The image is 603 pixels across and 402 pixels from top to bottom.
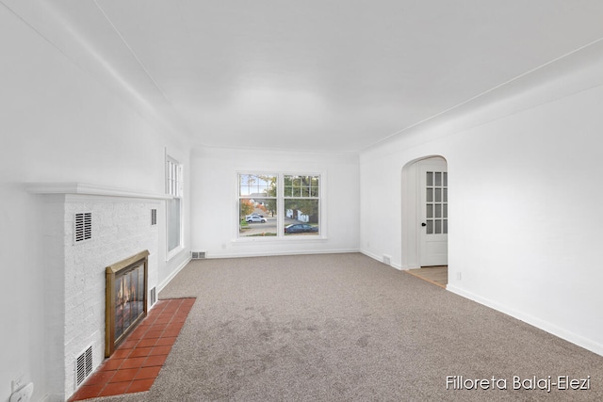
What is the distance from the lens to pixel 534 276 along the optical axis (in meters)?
2.99

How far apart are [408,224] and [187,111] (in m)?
4.24

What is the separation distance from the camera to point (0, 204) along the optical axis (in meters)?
1.46

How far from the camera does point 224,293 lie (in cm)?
402

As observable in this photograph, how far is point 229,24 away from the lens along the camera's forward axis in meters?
1.95

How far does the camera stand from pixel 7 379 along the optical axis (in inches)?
59.6

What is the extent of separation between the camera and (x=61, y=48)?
6.37 ft

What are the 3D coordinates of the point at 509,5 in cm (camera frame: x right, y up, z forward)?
(129, 121, 175)

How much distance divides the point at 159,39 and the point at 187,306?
2.91 m

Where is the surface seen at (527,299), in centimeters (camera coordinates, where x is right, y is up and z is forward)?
(245, -107, 306)

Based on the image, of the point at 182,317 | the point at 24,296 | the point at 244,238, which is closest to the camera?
the point at 24,296

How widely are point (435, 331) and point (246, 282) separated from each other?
279cm

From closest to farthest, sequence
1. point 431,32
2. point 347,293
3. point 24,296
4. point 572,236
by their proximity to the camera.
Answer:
point 24,296 → point 431,32 → point 572,236 → point 347,293

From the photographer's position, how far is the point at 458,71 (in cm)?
263

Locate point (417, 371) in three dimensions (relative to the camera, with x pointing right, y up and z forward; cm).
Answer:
(89, -131, 217)

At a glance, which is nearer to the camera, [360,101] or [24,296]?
[24,296]

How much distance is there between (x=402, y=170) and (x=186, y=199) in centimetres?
433

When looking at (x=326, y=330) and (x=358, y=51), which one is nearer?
(x=358, y=51)

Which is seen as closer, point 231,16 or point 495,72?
point 231,16

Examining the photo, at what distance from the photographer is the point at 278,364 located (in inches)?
89.0

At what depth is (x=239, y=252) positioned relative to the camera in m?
6.52

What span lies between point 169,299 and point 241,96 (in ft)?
9.14

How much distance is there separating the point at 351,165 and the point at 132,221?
5.30 m
